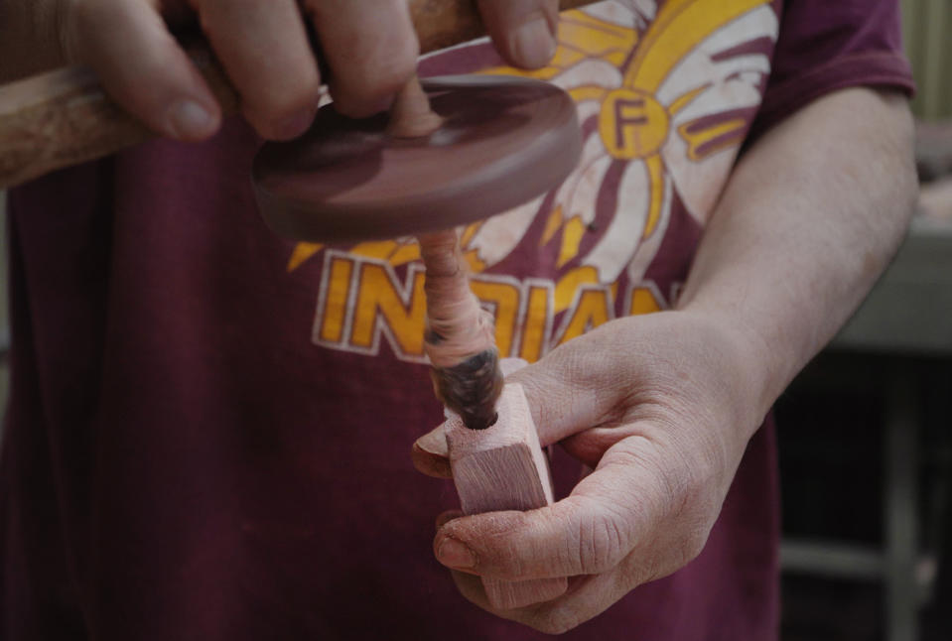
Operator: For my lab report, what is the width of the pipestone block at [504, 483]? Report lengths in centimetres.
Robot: about 3.5 cm
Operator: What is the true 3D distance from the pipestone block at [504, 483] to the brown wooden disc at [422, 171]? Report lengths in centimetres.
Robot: about 13.1 cm
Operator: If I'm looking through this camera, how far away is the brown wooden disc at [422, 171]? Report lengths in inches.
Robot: about 19.1 in
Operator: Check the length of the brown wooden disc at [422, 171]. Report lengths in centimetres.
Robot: about 10.9 cm
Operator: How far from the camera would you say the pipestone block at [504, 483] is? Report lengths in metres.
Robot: about 0.549 m
